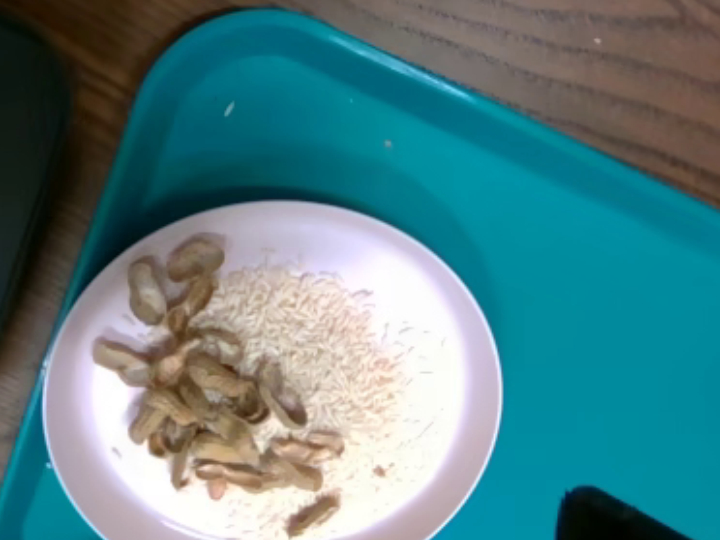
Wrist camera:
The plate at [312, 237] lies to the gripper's right.
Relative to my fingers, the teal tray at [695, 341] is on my right.
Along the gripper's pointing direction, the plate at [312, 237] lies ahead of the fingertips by 6.2 inches.
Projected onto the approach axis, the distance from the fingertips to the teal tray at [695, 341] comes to 6.6 inches.
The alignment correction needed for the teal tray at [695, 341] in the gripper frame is 7.4 inches right and 2.8 inches down.
